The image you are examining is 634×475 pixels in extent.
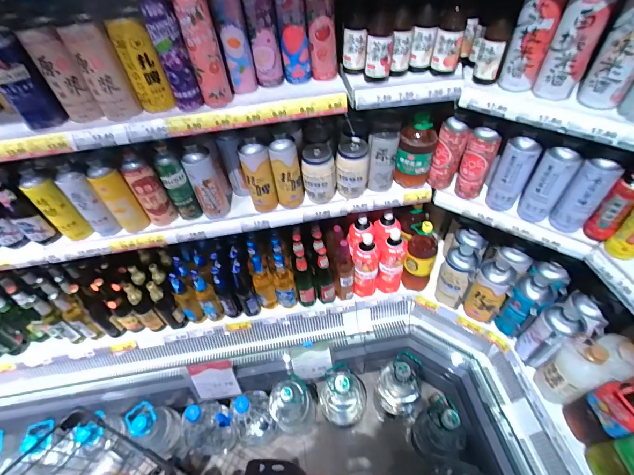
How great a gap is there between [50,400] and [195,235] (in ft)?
3.07

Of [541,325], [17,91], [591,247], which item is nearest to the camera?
[17,91]

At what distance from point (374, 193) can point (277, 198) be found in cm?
31.7

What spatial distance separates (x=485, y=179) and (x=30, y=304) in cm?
157.1

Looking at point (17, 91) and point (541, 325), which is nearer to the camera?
point (17, 91)

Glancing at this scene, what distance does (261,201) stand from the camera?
3.382ft

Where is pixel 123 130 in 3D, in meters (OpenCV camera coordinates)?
(-0.458, -0.255, 0.791)

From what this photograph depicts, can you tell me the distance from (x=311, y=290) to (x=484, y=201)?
2.210 feet

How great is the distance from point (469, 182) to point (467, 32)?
413 millimetres

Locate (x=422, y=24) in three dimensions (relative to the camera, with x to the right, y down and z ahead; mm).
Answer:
(248, -498, 780)

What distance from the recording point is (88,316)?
1.25 metres

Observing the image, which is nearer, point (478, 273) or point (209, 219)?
point (209, 219)

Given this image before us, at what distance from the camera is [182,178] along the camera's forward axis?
0.96 m

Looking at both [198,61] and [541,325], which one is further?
[541,325]

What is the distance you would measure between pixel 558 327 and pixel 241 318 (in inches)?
43.33

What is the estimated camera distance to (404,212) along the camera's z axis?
1239 mm

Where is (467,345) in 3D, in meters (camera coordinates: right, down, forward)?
(0.633, 0.455, 1.404)

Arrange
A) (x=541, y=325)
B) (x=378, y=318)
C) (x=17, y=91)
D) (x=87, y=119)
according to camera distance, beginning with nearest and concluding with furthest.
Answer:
(x=17, y=91) < (x=87, y=119) < (x=541, y=325) < (x=378, y=318)

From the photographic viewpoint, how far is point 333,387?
3.988 feet

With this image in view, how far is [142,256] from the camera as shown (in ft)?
4.25

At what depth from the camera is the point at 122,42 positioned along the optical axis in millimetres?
682

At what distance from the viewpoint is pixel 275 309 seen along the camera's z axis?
1.35 meters

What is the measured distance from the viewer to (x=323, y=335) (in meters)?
1.34
